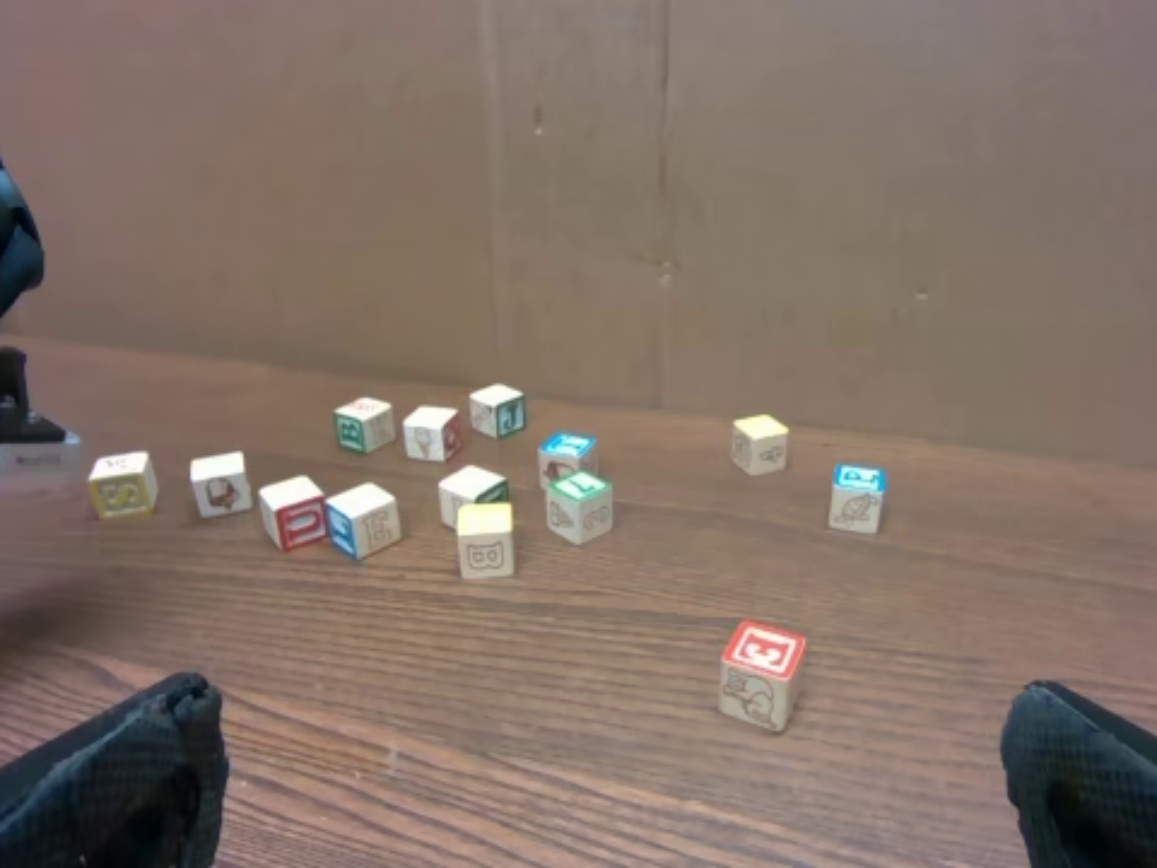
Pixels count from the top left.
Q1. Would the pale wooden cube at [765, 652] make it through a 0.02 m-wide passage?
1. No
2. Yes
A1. 1.

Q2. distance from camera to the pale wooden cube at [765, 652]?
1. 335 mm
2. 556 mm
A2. 1.

